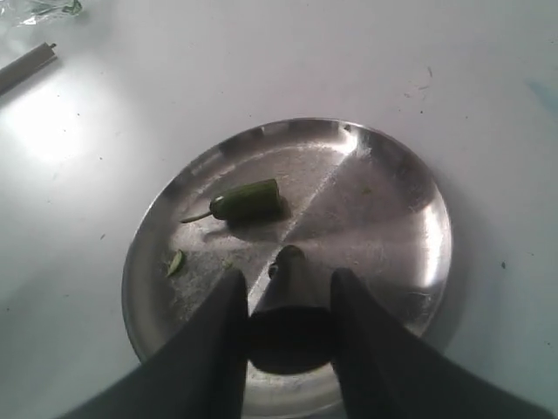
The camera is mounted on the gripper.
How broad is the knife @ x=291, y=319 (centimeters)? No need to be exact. ~2 centimeters
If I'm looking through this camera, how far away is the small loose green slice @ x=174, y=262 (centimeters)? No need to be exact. ~34 centimeters
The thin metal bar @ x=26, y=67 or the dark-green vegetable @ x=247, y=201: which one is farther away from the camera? The thin metal bar
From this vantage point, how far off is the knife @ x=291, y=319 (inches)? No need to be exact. ~4 inches
